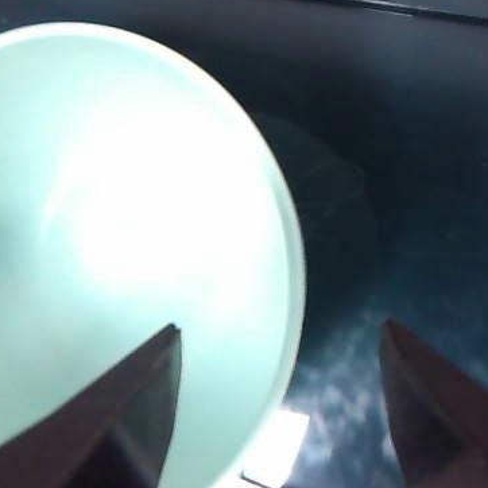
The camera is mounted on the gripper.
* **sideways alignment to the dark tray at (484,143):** right: 5.6 cm
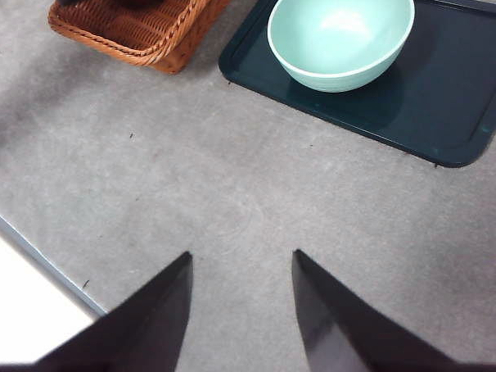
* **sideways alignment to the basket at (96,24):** left: 18.0 cm
